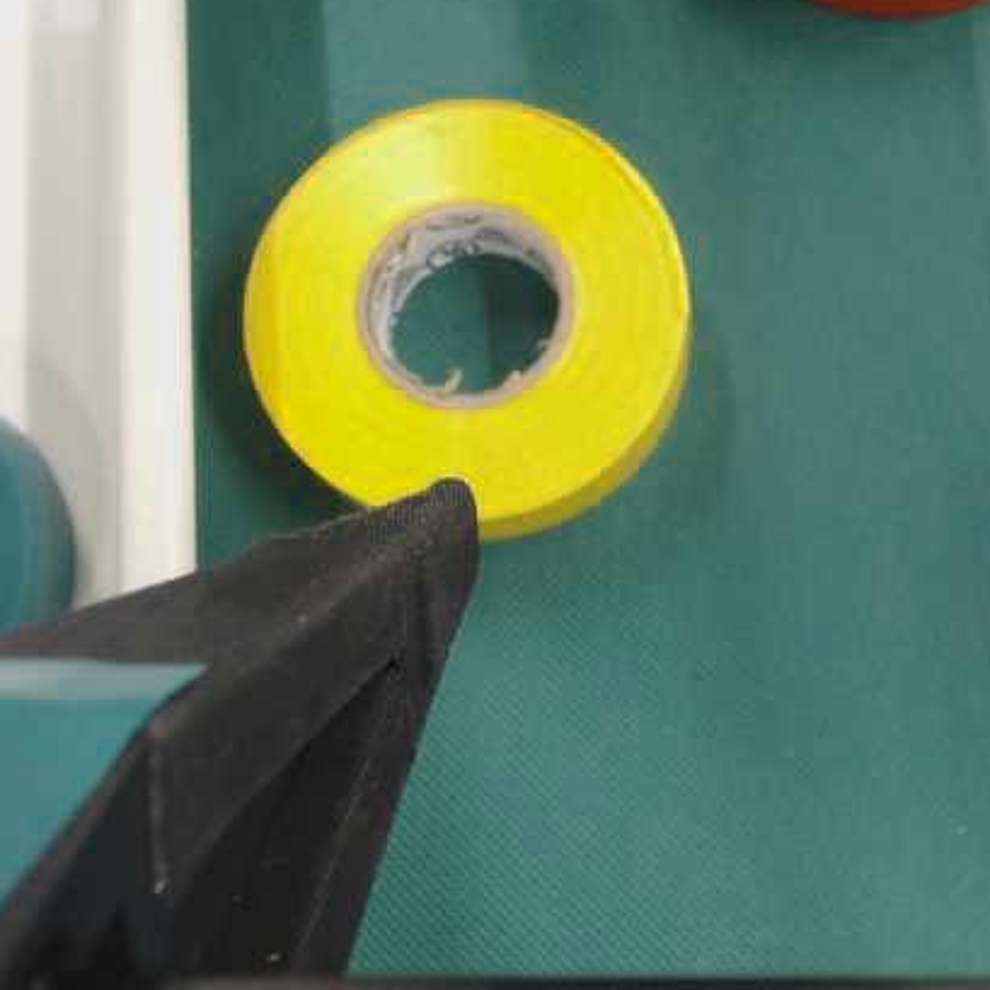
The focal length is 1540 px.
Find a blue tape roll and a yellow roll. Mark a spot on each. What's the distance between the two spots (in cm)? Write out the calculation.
Blue tape roll: pixel (8, 562), depth ≈ 24.0 cm
Yellow roll: pixel (444, 177), depth ≈ 26.0 cm
Difference in the image plane ≈ 9.1 cm
Depth difference = 26.0 - 24.0 = 2.0 cm
Distance = √(difference in the image plane² + depth difference²) = √(9.1² + 2.0²) = 9.3 cm
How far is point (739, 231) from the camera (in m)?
0.277
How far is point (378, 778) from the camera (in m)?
0.138
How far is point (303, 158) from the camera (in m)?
0.280
